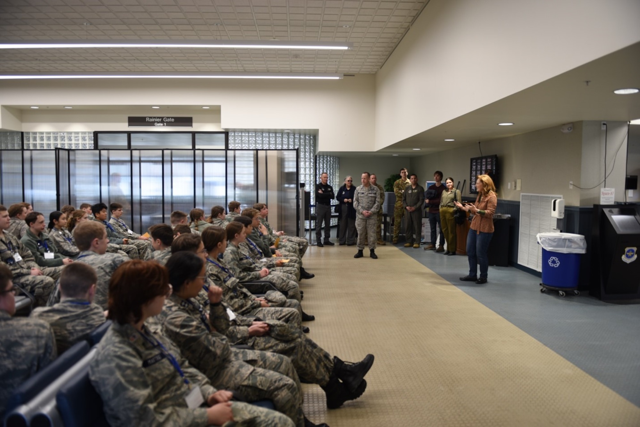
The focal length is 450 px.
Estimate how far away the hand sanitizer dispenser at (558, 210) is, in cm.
621.9
